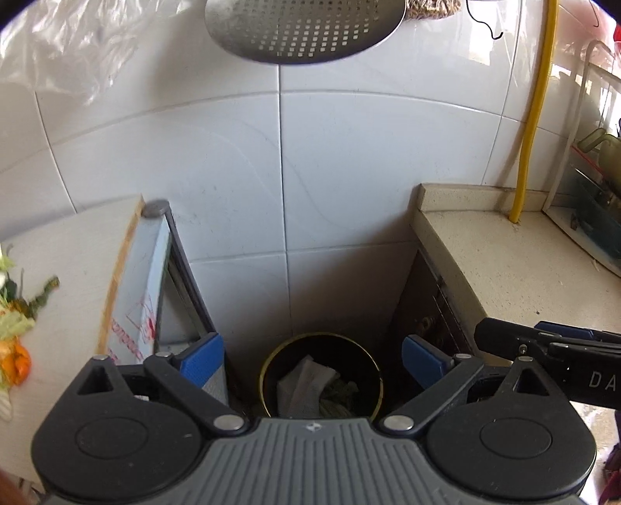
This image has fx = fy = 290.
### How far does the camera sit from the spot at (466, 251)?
34.9 cm

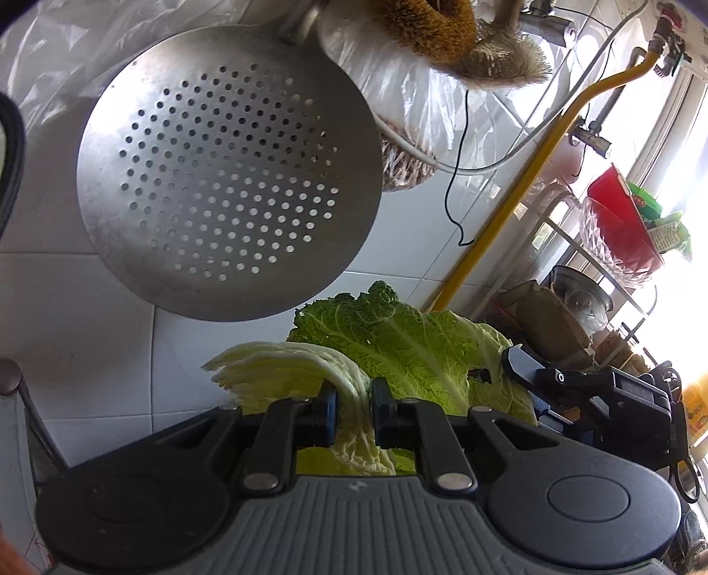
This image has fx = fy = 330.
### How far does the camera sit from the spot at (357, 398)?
11.9 cm

